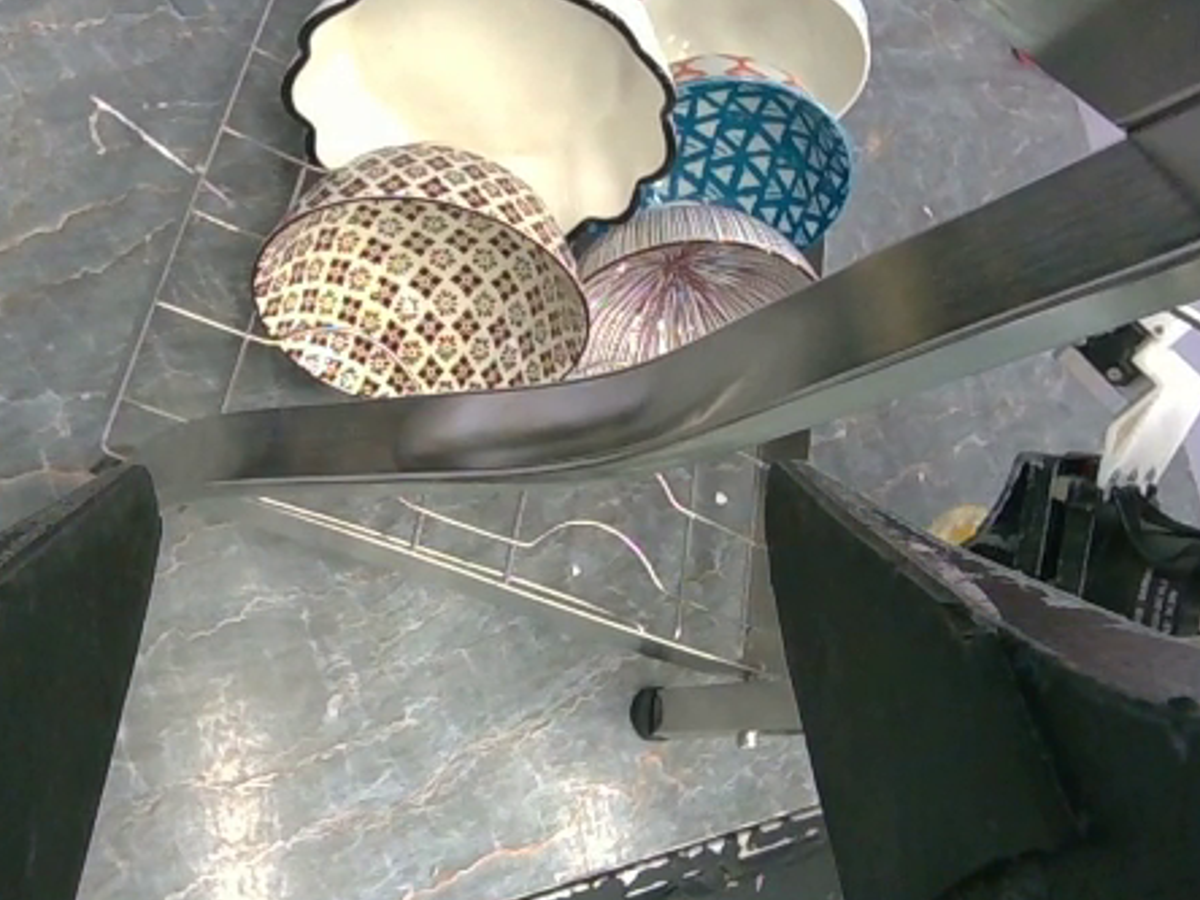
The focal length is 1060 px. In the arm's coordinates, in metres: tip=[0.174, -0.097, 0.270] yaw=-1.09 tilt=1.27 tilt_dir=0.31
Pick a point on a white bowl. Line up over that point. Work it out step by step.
White bowl: at (490, 33)
Spot straight below the gripper: (96, 633)
Gap right in the image ≈ 0.091 m
Gap up in the image ≈ 0.201 m
Image right, in the arm's axes = (cos(yaw), sin(yaw)) = (cos(-1.09), sin(-1.09)) = (0.462, -0.887)
Image up, in the arm's axes = (-sin(yaw), cos(yaw)) = (0.887, 0.462)
Move = gap right * image right + gap up * image up = 0.091 * (0.462, -0.887) + 0.201 * (0.887, 0.462) = (0.220, 0.012) m
Goal = tip + move = (0.174, -0.097) + (0.220, 0.012) = (0.394, -0.085) m
Distance to move = sqrt(0.220^2 + 0.012^2) = 0.220 m
Lined up before moving (within 0.02 m)? 0.220 >= 0.02, so no
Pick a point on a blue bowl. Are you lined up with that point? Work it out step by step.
Blue bowl: at (766, 155)
Spot straight below the gripper: (96, 633)
Gap right in the image ≈ 0.225 m
Gap up in the image ≈ 0.191 m
Image right, in the arm's axes = (cos(yaw), sin(yaw)) = (cos(-1.09), sin(-1.09)) = (0.462, -0.887)
Image up, in the arm's axes = (-sin(yaw), cos(yaw)) = (0.887, 0.462)
Move = gap right * image right + gap up * image up = 0.225 * (0.462, -0.887) + 0.191 * (0.887, 0.462) = (0.273, -0.111) m
Goal = tip + move = (0.174, -0.097) + (0.273, -0.111) = (0.447, -0.208) m
Distance to move = sqrt(0.273^2 + (-0.111)^2) = 0.295 m
Lined up (within 0.02 m)? 0.295 >= 0.02, so no
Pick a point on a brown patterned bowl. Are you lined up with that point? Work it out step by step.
Brown patterned bowl: at (417, 271)
Spot straight below the gripper: (96, 633)
Gap right in the image ≈ 0.088 m
Gap up in the image ≈ 0.127 m
Image right, in the arm's axes = (cos(yaw), sin(yaw)) = (cos(-1.09), sin(-1.09)) = (0.462, -0.887)
Image up, in the arm's axes = (-sin(yaw), cos(yaw)) = (0.887, 0.462)
Move = gap right * image right + gap up * image up = 0.088 * (0.462, -0.887) + 0.127 * (0.887, 0.462) = (0.153, -0.019) m
Goal = tip + move = (0.174, -0.097) + (0.153, -0.019) = (0.327, -0.116) m
Distance to move = sqrt(0.153^2 + (-0.019)^2) = 0.154 m
Lined up (within 0.02 m)? 0.154 >= 0.02, so no
